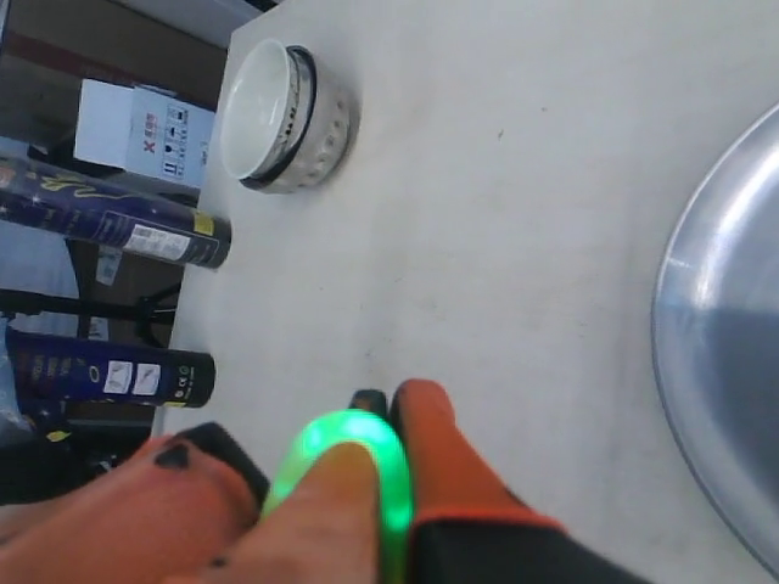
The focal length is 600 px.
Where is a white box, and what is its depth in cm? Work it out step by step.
Location: (135, 127)
Endpoints: (130, 173), (155, 88)
Apparent span = √((155 - 130)² + (173 - 88)²) = 89 px
True span ≈ 23.4 cm
Distance from the camera = focal length · true span / apparent span = 600 · 23.4 / 89 = 157.8 cm
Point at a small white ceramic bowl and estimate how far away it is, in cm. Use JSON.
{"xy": [286, 114], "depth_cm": 49.2}
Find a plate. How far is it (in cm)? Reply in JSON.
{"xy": [718, 352], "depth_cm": 28.9}
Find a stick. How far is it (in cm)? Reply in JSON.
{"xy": [369, 400], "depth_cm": 11.2}
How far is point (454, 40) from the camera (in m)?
0.48
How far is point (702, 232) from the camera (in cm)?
30.0
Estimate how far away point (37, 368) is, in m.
0.51
